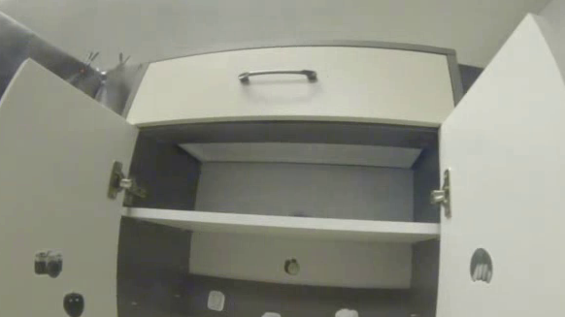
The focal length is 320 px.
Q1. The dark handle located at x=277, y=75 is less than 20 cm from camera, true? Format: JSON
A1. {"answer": false}

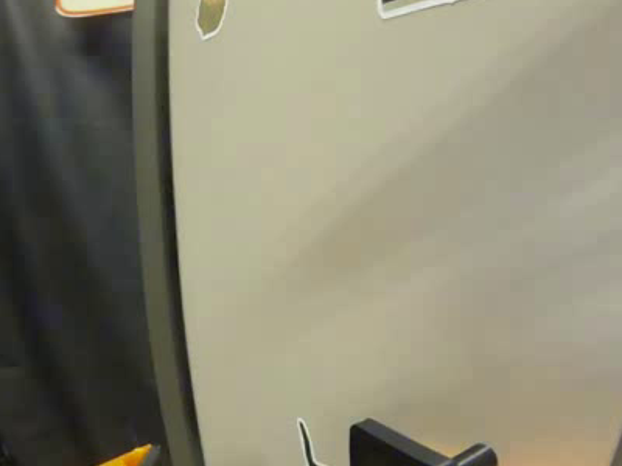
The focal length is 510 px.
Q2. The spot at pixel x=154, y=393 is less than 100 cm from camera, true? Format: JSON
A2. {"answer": true}

